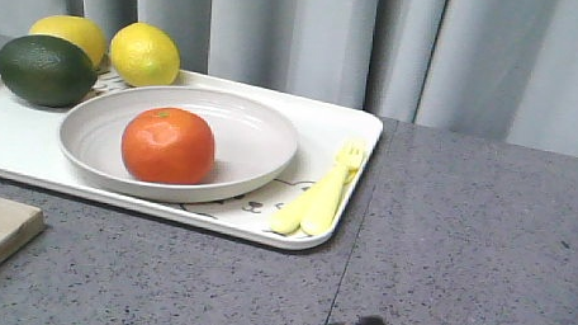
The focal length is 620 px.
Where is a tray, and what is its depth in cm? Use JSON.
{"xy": [1, 136], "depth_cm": 54.4}
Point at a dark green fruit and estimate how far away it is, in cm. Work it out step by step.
Position in the image: (43, 69)
Endpoints: (44, 36), (44, 104)
Size in the image = 104 − 36 = 68 px
True size ≈ 6.2 cm
Distance = focal length × true size ÷ size in the image = 620 × 6.2 ÷ 68 = 56.5 cm
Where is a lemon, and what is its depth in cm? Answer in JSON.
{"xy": [145, 56], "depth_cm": 62.7}
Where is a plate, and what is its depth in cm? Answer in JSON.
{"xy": [257, 141], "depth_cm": 60.5}
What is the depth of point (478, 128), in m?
0.721
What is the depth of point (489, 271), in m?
0.478
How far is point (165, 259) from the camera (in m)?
0.434
